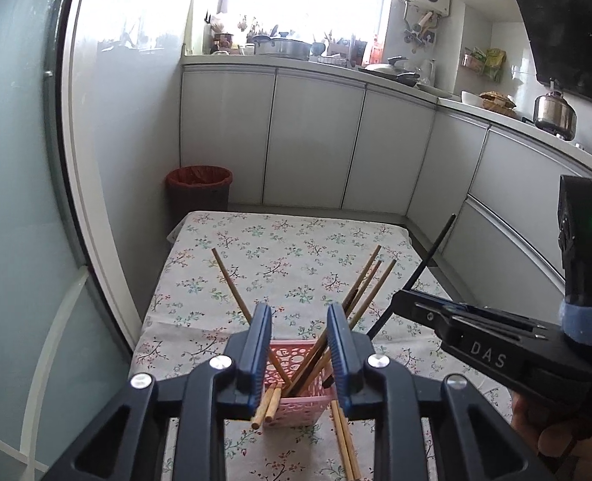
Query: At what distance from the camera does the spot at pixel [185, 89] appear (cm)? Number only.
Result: 90.4
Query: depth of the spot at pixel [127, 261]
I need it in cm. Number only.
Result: 60.6
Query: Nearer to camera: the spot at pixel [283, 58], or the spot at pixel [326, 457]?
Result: spot at pixel [326, 457]
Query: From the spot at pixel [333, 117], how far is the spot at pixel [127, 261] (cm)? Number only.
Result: 96.9
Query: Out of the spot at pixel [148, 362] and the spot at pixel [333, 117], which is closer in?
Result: spot at pixel [148, 362]
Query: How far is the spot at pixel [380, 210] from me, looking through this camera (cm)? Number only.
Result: 137.5
